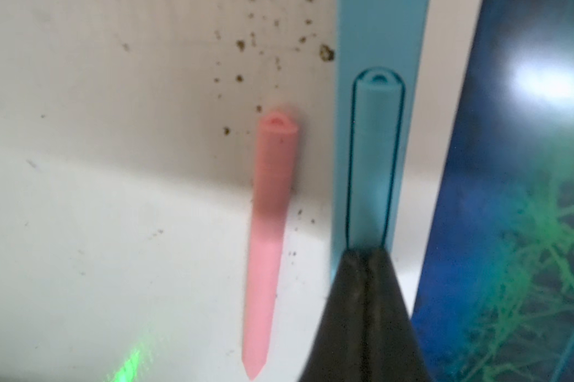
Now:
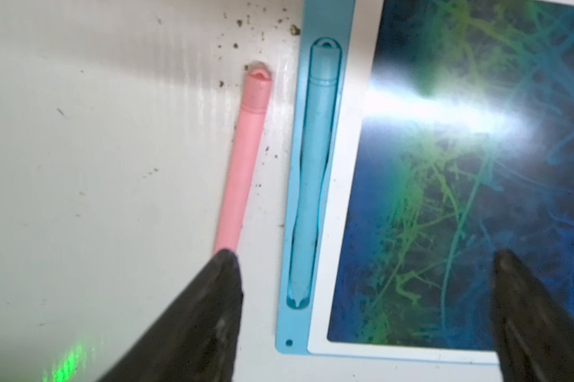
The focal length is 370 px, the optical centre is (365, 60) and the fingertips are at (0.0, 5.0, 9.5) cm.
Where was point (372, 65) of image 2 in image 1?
[458, 108]
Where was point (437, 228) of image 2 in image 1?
[548, 320]
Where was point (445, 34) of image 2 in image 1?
out of view
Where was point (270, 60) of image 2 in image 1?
[293, 99]
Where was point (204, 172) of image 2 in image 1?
[219, 237]
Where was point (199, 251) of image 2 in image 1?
[227, 318]
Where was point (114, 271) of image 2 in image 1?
[135, 327]
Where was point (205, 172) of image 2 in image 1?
[221, 236]
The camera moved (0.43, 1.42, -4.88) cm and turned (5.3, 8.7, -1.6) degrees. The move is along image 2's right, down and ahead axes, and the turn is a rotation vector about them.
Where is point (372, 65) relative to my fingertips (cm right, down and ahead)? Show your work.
Match in image 1: (458, 108)
Lens distortion: small
With the camera's turn undone = (458, 108) rotated by (-5.3, -8.7, 1.6) degrees = (399, 143)
Disparity in y = 143 - 65 = 78 px
Pixels from centre = 143 - 60 = 83 px
Depth = (focal length * move down - pixels from centre * move ahead) / disparity = (370 * 1.42 - 83 * (-4.88)) / 78 = (525.4 - (-405.04)) / 78 = 930.44 / 78 = 11.9 cm
Right of the camera = (x - centre x) * depth / focal length = (372 - 365) * 11.9 / 370 = 0.2 cm
Down from the camera = (y - centre y) * depth / focal length = (65 - 60) * 11.9 / 370 = 0.2 cm
From the fingertips = (right, down, depth) - fingertips = (0.2, 0.2, 11.9) - (0.0, 5.0, 9.5) = (0.2, -4.8, 2.4) cm
Is that point where the fingertips would close? no
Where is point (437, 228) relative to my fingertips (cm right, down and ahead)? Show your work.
Match in image 1: (548, 320)
Lens distortion: small
With the camera's turn undone = (548, 320) rotated by (-5.3, -8.7, 1.6) degrees = (485, 361)
Disparity in y = 361 - 228 = 133 px
Pixels from centre = 361 - 60 = 301 px
Depth = (focal length * move down - pixels from centre * move ahead) / disparity = (370 * 1.42 - 301 * (-4.88)) / 133 = (525.4 - (-1468.88)) / 133 = 1994.28 / 133 = 15.0 cm
Right of the camera ≈ 2.9 cm
Down from the camera ≈ 6.4 cm
From the fingertips = (right, down, depth) - fingertips = (2.9, 6.4, 15.0) - (0.0, 5.0, 9.5) = (2.9, 1.4, 5.5) cm
Is that point where the fingertips would close? no
